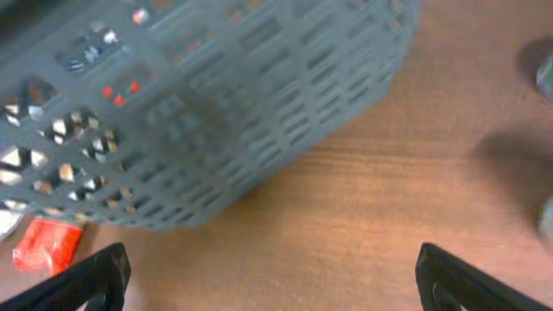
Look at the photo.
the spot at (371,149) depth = 0.312 meters
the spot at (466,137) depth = 0.286 meters
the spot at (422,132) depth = 0.302 meters
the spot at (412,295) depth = 0.242 meters
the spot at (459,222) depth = 0.256 meters
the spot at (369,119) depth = 0.328 meters
